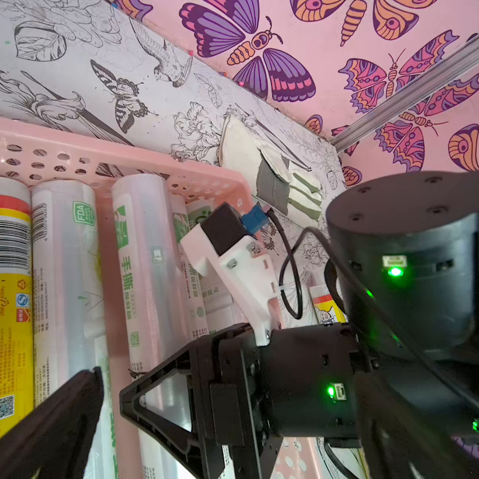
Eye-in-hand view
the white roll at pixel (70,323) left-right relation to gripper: left
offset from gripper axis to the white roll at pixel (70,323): 0.114 meters left, 0.051 meters down
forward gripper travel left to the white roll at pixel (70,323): 0.082 meters
